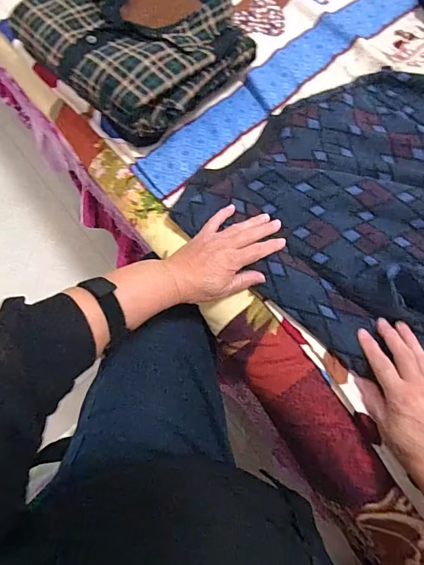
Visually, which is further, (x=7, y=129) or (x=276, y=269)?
(x=7, y=129)

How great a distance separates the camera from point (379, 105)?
0.558 m

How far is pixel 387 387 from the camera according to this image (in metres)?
0.424

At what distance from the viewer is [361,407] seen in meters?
0.452

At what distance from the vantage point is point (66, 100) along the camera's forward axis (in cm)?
56.9

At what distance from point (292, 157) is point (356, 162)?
8.6 centimetres

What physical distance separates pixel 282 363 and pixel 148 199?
0.282 metres

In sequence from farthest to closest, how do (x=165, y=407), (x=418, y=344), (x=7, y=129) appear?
(x=7, y=129)
(x=165, y=407)
(x=418, y=344)

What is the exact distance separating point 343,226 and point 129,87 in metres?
0.321

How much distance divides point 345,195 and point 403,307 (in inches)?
5.82

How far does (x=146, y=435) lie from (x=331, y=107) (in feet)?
1.674

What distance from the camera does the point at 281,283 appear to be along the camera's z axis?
1.551 ft

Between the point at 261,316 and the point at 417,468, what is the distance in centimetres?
20.6

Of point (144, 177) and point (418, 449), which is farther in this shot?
point (144, 177)

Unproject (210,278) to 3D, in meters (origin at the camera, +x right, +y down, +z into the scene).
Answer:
(-0.003, -0.008, 0.447)

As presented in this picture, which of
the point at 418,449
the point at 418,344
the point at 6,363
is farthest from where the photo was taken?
the point at 418,344

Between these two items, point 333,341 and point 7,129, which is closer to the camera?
point 333,341

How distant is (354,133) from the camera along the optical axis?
526 millimetres

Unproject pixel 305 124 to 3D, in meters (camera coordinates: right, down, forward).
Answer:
(0.136, -0.231, 0.533)

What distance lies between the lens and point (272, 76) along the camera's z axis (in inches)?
22.44

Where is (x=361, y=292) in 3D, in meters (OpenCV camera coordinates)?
(0.172, 0.008, 0.456)

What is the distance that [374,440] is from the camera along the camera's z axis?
453 mm

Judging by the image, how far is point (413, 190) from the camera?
1.620 feet
